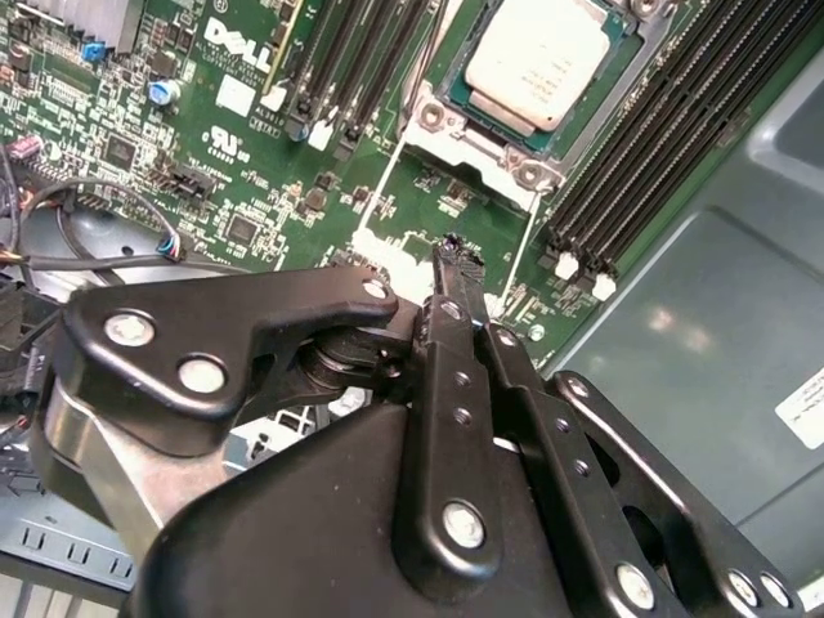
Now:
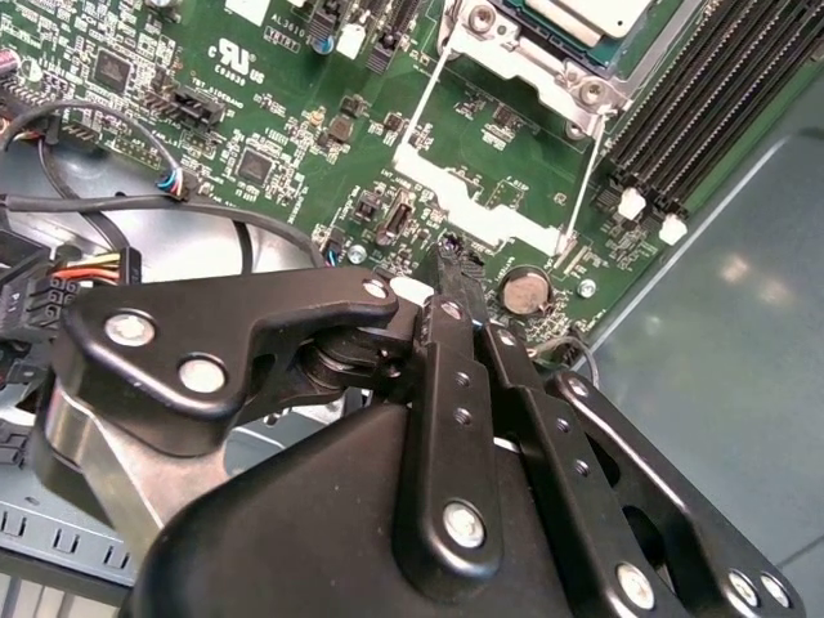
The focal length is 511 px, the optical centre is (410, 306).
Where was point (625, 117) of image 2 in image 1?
[560, 193]
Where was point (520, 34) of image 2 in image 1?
[466, 125]
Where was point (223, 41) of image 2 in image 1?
[214, 128]
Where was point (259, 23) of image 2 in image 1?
[245, 115]
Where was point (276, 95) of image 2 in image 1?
[260, 172]
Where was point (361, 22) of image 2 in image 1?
[329, 118]
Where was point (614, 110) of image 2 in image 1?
[550, 186]
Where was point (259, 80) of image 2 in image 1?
[245, 159]
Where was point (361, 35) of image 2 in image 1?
[329, 128]
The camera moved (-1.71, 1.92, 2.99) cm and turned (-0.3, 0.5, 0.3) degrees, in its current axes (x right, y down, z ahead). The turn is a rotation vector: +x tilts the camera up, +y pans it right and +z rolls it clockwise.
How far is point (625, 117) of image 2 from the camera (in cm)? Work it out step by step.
In image 1: (560, 193)
Lens distortion: small
Corrected for the turn = (560, 193) rotated by (0.3, -0.5, -0.3) degrees = (555, 190)
Shift in y = 190 - 117 = 73 px
Pixels from centre = 190 - 306 = -116 px
Depth = (focal length × move down - pixels from centre × move ahead) / shift = (511 × 1.92 - (-116) × 2.99) / 73 = (981.12 - (-346.84)) / 73 = 1327.96 / 73 = 18.2 cm
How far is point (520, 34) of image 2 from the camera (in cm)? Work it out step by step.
In image 1: (466, 125)
Lens distortion: small
Corrected for the turn = (466, 125) rotated by (0.3, -0.5, -0.3) degrees = (461, 122)
Shift in y = 122 - 34 = 88 px
Pixels from centre = 122 - 306 = -184 px
Depth = (focal length × move down - pixels from centre × move ahead) / shift = (511 × 1.92 - (-184) × 2.99) / 88 = (981.12 - (-550.16)) / 88 = 1531.28 / 88 = 17.4 cm
